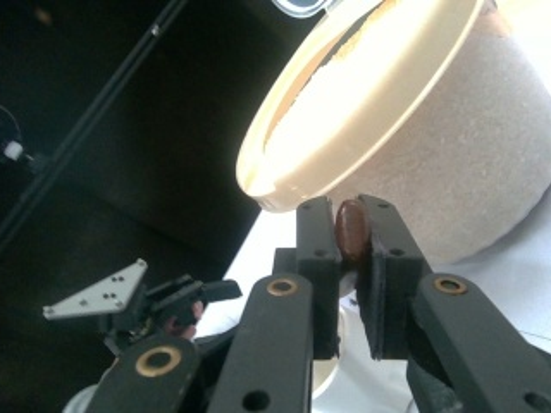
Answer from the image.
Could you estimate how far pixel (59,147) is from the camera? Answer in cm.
112.2 cm
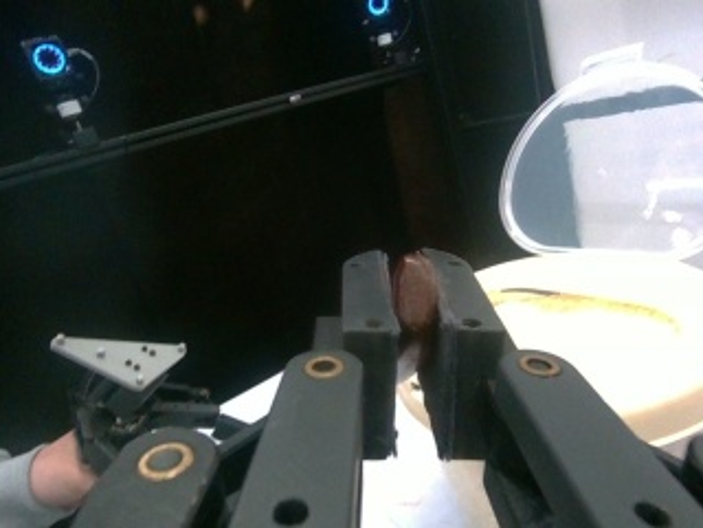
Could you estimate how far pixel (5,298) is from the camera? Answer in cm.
105.9 cm
